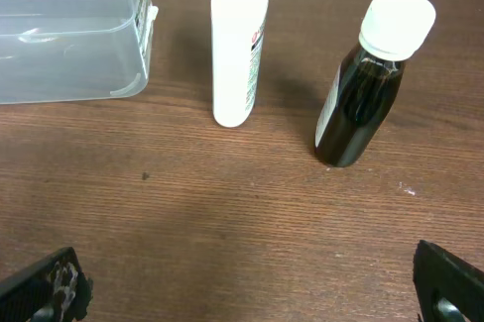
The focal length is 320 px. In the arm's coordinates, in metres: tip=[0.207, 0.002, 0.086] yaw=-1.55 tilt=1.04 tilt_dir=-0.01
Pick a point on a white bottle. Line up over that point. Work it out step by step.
White bottle: at (240, 74)
Where the gripper would land: (226, 314)
Offset right in the picture ≈ 0.006 m
Offset up in the picture ≈ 0.129 m
Picture right, in the arm's axes = (cos(yaw), sin(yaw)) = (cos(-1.55), sin(-1.55)) = (0.021, -1.000)
Picture up, in the arm's axes = (-sin(yaw), cos(yaw)) = (1.000, 0.021)
Move = offset right * picture right + offset up * picture up = 0.006 * (0.021, -1.000) + 0.129 * (1.000, 0.021) = (0.129, -0.003) m
New position = tip + move = (0.207, 0.002) + (0.129, -0.003) = (0.336, -0.001) m
Length of the move = sqrt(0.129^2 + (-0.003)^2) = 0.129 m
Lined up to begin with (within 0.02 m)? 0.129 >= 0.02, so no
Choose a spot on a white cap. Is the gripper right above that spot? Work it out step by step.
White cap: at (399, 19)
Where the gripper would land: (226, 314)
Offset right in the picture ≈ 0.076 m
Offset up in the picture ≈ 0.109 m
Picture right, in the arm's axes = (cos(yaw), sin(yaw)) = (cos(-1.55), sin(-1.55)) = (0.021, -1.000)
Picture up, in the arm's axes = (-sin(yaw), cos(yaw)) = (1.000, 0.021)
Move = offset right * picture right + offset up * picture up = 0.076 * (0.021, -1.000) + 0.109 * (1.000, 0.021) = (0.111, -0.074) m
New position = tip + move = (0.207, 0.002) + (0.111, -0.074) = (0.318, -0.072) m
Length of the move = sqrt(0.111^2 + (-0.074)^2) = 0.133 m
Lined up (within 0.02 m)? 0.133 >= 0.02, so no
